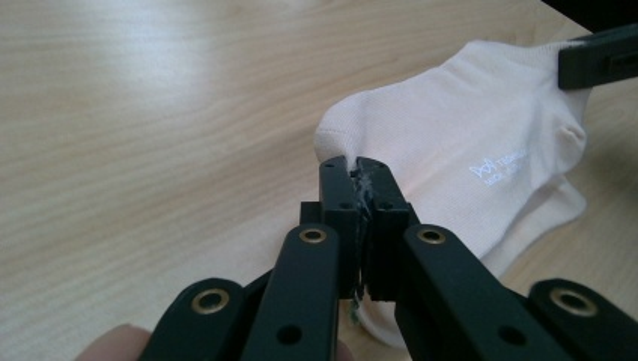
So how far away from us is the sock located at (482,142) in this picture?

Around 13.6 cm.

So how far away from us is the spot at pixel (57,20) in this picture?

Around 19.8 cm.

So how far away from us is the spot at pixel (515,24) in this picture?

Around 37.2 cm.

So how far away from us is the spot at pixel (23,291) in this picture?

Around 11.3 cm.

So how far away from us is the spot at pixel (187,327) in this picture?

Around 5.3 cm.

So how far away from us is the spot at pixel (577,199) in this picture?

Around 21.1 cm.

